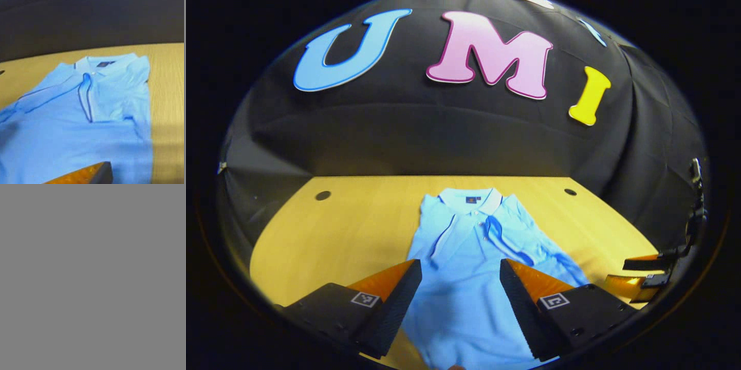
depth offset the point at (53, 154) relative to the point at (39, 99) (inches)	-6
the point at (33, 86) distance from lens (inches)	19
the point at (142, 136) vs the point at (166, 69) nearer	point at (142, 136)
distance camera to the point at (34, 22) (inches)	23
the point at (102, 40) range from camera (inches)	23
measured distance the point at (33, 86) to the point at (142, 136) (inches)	14
